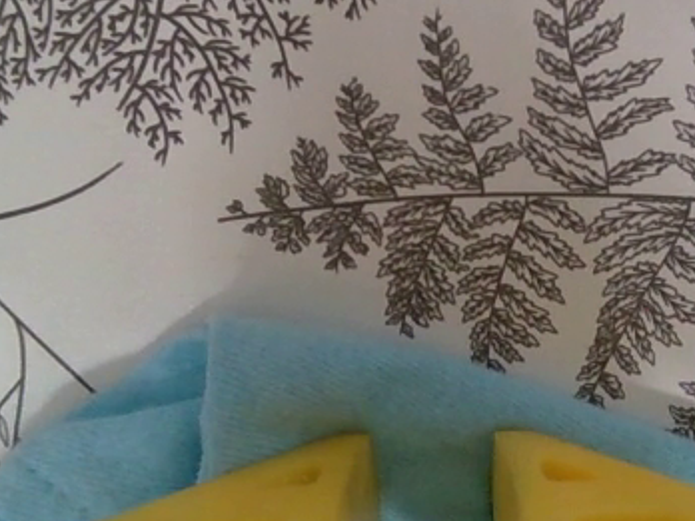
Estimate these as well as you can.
**Question:** the depth at the spot at column 300, row 330?
**Answer:** The depth is 3.7 in.

**Question:** Let me know whether the spot at column 538, row 382 is farther from the camera than 5 in. (Y/N)
**Answer:** N.

**Question:** Camera-to-spot at column 276, row 176 range?
**Answer:** The camera is 3.6 in from the spot at column 276, row 176.

**Question:** The spot at column 300, row 330 is how far from the spot at column 538, row 382?
**Answer:** I get 1.2 in.

**Question:** i need the depth for the spot at column 614, row 282
**Answer:** Its depth is about 3.6 in.

